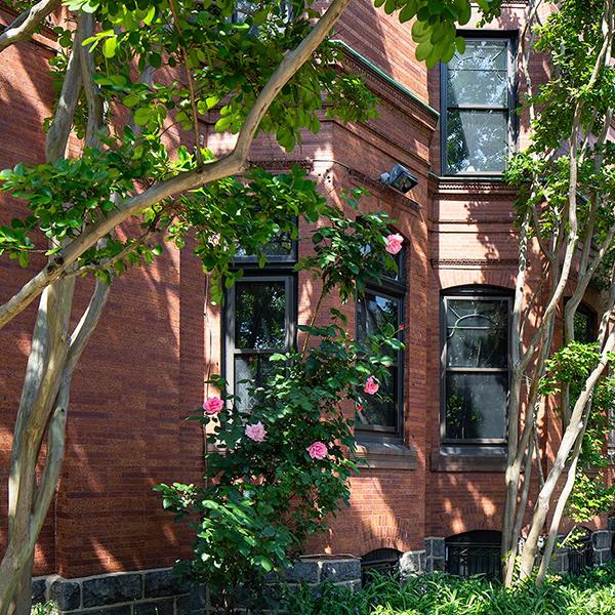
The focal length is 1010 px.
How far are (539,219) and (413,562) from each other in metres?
4.64

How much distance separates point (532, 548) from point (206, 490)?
4.84 meters

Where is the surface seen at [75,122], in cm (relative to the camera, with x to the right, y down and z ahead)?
(-174, -139, 758)

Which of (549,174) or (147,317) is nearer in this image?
(147,317)

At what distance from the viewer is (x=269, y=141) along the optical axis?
33.9 feet

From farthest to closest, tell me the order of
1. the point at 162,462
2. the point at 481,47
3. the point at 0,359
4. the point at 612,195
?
the point at 481,47 > the point at 612,195 > the point at 162,462 > the point at 0,359

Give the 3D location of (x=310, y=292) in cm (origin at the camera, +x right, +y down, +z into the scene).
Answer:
(3, -15, 1009)

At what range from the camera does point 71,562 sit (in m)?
8.16

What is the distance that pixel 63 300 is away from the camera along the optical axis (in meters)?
6.12

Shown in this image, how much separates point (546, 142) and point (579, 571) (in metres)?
6.30

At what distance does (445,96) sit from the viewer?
1342cm

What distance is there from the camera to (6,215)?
313 inches

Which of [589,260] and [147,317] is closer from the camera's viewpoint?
[147,317]

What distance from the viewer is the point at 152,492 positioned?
909cm

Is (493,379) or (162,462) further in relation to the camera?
(493,379)

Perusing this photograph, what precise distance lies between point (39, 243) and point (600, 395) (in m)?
7.11

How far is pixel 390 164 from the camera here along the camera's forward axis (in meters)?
11.4

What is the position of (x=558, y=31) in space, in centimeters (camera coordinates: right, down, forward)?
(283, -312, 1140)

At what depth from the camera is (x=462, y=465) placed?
1279 cm

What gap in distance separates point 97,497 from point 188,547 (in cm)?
127

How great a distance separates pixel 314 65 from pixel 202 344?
13.5ft

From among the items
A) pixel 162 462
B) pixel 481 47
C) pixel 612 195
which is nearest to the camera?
pixel 162 462

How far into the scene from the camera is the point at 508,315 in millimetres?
13266
